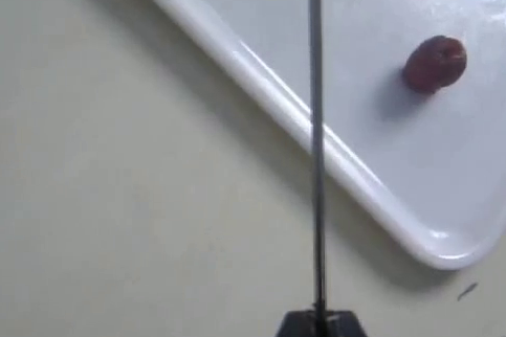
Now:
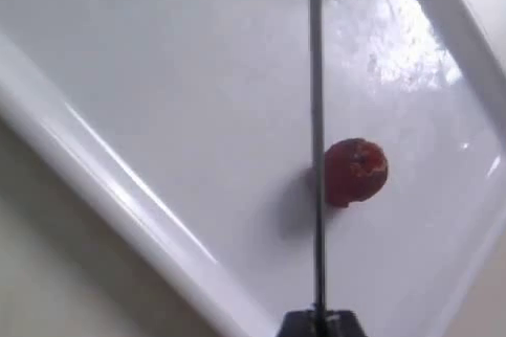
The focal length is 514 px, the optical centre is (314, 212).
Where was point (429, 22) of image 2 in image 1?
out of view
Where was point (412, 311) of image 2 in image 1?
[497, 181]
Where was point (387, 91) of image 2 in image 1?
[467, 2]
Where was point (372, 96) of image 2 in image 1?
[453, 7]
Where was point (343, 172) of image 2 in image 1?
[428, 62]
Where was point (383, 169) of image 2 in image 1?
[462, 56]
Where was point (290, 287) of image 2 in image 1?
[392, 157]
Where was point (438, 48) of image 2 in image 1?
out of view
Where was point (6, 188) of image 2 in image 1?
[200, 85]
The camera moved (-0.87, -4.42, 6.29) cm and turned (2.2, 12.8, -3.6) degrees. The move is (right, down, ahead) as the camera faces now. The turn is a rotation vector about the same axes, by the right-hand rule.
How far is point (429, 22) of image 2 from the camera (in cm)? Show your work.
In image 1: out of view, so can't triangulate
Estimated depth: about 24.9 cm
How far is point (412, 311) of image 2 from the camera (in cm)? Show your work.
In image 1: (497, 181)
Lens distortion: small
With the camera's turn undone = (497, 181) rotated by (-2.2, -12.8, 3.6) degrees = (376, 209)
Disparity in y = 209 - 311 = -102 px
Pixels from centre = 209 - 212 = -3 px
Depth = (focal length * move down - pixels from centre * move ahead) / disparity = (514 * (-4.42) - (-3) * 6.29) / (-102) = (-2271.88 - (-18.87)) / (-102) = -2253.01 / (-102) = 22.1 cm
